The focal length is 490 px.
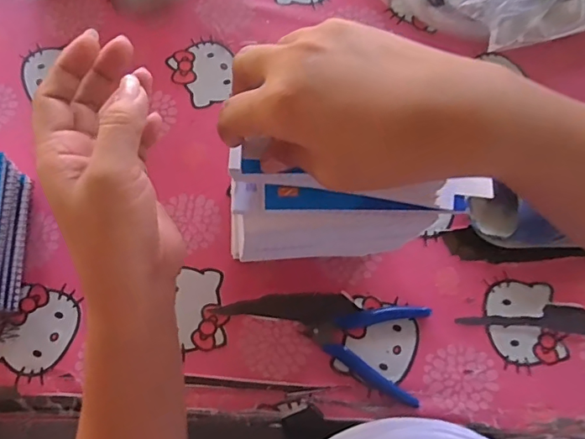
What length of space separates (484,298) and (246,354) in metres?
0.235

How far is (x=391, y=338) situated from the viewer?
0.469 meters

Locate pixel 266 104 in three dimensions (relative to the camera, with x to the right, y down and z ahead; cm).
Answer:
(-1.2, -4.9, 21.0)

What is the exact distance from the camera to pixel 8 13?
53.7 centimetres

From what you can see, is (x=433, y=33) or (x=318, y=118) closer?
(x=318, y=118)

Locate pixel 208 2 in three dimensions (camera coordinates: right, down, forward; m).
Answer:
(-0.101, -0.254, 0.566)

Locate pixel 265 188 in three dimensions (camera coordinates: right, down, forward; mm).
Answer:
(-19, -21, 321)

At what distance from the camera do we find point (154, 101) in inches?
20.46

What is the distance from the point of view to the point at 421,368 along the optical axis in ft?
1.516

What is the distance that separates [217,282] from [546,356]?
314 millimetres

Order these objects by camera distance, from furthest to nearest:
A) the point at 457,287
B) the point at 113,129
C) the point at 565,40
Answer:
the point at 565,40
the point at 457,287
the point at 113,129

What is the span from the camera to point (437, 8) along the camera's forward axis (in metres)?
0.551

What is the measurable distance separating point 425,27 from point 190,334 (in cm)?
42.7

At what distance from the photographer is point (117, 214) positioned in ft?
0.726

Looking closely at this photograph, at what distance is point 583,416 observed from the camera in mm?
465

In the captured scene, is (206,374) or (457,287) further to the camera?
(457,287)

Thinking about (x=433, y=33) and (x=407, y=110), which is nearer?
(x=407, y=110)

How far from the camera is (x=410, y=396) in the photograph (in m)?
0.448

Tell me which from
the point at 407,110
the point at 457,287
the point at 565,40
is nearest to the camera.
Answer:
the point at 407,110

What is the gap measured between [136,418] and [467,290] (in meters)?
0.341

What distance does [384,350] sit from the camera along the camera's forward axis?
465 millimetres

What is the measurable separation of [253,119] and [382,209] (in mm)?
133

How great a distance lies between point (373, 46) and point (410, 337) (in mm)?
328
